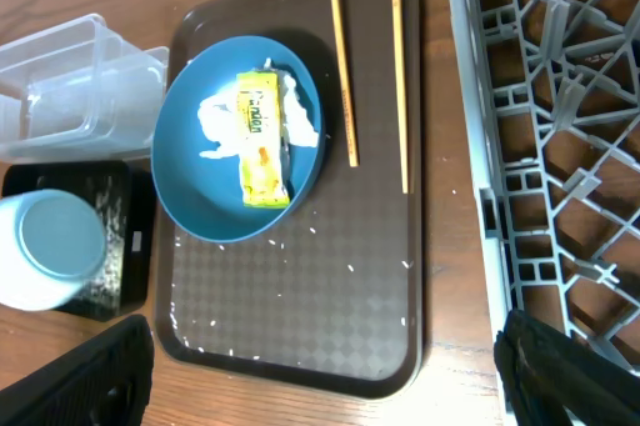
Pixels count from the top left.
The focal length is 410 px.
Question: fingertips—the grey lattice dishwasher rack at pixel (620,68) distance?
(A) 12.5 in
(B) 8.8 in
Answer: A

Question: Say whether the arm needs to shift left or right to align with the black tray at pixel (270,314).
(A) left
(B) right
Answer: A

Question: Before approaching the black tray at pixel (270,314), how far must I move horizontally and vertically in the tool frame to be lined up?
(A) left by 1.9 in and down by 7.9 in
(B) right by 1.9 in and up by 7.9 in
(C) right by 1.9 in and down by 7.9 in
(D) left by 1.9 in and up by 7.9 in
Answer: A

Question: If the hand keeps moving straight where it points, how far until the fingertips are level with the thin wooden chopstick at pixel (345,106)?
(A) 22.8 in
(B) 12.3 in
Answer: B

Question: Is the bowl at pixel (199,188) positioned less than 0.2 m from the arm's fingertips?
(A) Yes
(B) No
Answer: B

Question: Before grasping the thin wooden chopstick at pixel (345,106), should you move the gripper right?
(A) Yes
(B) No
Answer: A

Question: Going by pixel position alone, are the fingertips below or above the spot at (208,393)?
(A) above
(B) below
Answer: A

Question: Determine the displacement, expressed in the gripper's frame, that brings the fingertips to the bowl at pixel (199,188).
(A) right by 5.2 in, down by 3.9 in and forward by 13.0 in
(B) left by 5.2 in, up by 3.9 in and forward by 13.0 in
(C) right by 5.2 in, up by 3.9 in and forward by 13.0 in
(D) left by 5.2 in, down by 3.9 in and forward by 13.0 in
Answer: D

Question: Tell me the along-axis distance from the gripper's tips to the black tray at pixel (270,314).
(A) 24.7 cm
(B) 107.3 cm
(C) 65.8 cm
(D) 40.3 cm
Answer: A

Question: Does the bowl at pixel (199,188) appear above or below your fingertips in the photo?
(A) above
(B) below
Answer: A

